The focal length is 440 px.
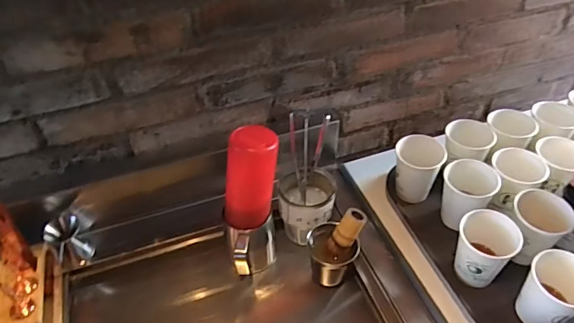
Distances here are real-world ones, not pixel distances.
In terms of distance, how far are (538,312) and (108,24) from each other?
655 mm

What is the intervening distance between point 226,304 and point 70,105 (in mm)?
362

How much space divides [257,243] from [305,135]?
0.617ft

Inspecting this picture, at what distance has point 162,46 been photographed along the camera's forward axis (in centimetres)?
60.4

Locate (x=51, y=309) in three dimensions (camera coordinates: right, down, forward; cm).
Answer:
(-32.3, 20.4, 60.5)

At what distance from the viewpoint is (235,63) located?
0.665 meters

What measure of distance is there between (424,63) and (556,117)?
0.232 metres

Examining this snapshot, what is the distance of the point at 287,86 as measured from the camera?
722mm

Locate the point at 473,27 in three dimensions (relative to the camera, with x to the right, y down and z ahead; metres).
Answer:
(0.330, -0.237, 0.778)

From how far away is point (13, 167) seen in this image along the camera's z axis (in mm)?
645

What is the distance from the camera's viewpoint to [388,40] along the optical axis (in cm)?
73.1

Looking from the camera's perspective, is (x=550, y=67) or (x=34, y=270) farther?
(x=550, y=67)

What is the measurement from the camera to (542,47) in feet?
2.859

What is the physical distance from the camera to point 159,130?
701 millimetres

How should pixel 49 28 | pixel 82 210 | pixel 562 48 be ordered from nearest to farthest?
pixel 49 28 → pixel 82 210 → pixel 562 48

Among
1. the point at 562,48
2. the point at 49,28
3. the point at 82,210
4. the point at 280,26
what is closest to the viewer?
the point at 49,28

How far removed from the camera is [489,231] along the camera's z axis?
1.992 feet

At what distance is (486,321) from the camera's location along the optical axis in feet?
1.930

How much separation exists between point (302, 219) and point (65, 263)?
36.8cm

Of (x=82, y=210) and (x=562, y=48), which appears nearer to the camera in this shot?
(x=82, y=210)

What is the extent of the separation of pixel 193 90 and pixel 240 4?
147mm

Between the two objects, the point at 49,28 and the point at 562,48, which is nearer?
the point at 49,28

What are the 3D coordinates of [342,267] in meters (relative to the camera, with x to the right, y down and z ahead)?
(0.082, 0.156, 0.645)
